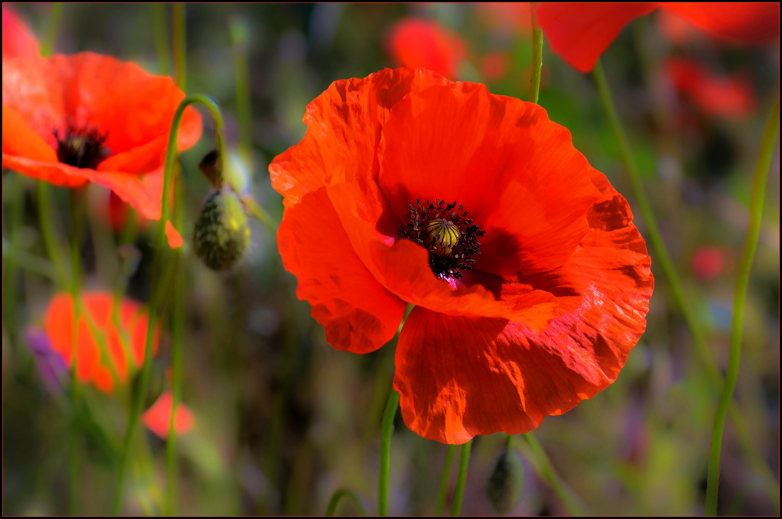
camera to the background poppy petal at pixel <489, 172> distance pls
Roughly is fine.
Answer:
That's 16 centimeters.
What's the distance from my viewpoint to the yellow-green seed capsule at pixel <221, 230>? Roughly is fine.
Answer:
17 centimeters.
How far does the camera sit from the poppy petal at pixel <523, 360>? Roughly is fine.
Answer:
14 centimeters.
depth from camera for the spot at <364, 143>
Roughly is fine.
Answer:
It's about 15 centimeters away.
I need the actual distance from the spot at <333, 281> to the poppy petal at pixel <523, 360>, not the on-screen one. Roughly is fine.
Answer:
Close to 4 centimeters.
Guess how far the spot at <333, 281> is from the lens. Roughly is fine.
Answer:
I'd say 14 centimeters.
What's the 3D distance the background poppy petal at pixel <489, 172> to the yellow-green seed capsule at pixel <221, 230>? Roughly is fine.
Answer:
It comes to 6 centimeters.
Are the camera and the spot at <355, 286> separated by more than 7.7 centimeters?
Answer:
Yep.
